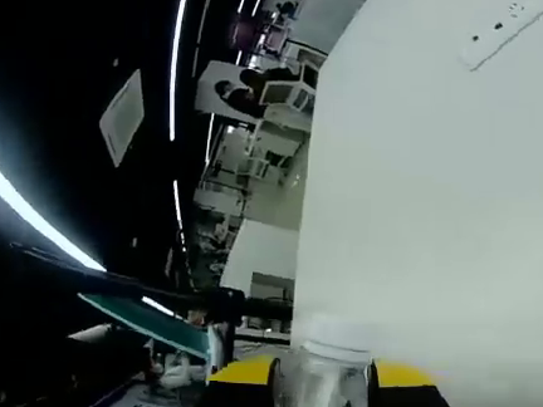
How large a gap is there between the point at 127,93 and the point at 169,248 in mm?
3281

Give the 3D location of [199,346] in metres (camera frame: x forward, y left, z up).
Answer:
(0.388, 0.131, -0.231)

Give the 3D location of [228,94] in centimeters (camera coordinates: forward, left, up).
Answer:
(307.0, 57.4, 134.9)

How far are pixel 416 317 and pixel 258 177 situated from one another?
191.70 inches

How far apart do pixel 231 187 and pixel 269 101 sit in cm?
294.2

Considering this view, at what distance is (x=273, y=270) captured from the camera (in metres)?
1.91

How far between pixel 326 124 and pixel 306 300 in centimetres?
39.2

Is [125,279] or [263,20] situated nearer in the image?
[125,279]

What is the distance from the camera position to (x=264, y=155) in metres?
4.60

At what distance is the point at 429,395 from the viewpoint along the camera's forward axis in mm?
57

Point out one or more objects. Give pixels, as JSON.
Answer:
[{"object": "white cap", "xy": [337, 341]}]

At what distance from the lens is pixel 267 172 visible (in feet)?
16.04

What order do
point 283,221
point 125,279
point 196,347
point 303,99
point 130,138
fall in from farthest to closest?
1. point 283,221
2. point 130,138
3. point 303,99
4. point 125,279
5. point 196,347

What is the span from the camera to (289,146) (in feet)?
13.80

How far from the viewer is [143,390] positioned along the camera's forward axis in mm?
3480

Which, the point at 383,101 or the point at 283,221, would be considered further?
the point at 283,221

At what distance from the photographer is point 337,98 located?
1.856 ft

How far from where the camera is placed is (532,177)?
109 mm
